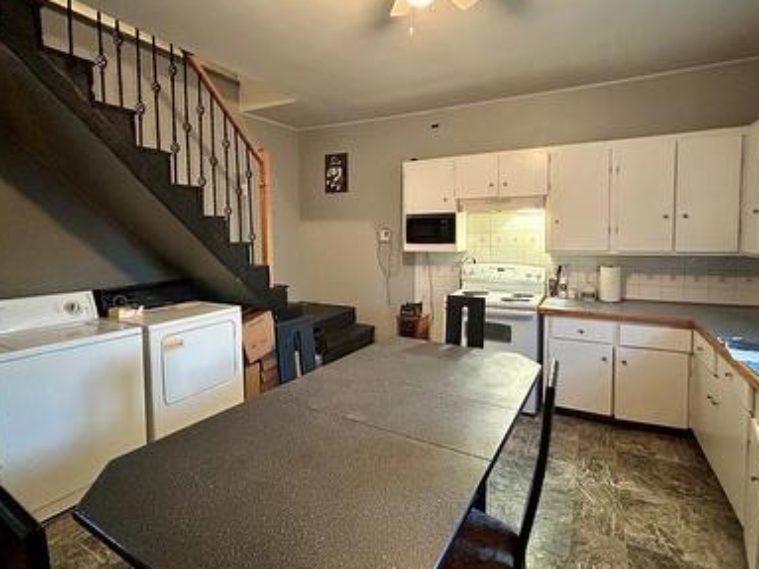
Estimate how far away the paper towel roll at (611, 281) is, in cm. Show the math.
Endpoints: (610, 265), (609, 302)
Real size: about 29.2 cm
Size in the image = sqrt((610 - 609)^2 + (302 - 265)^2) = 37 px
Focal length: about 430 px
Depth = focal length * real size / size in the image = 430 * 29.2 / 37 = 339.4 cm
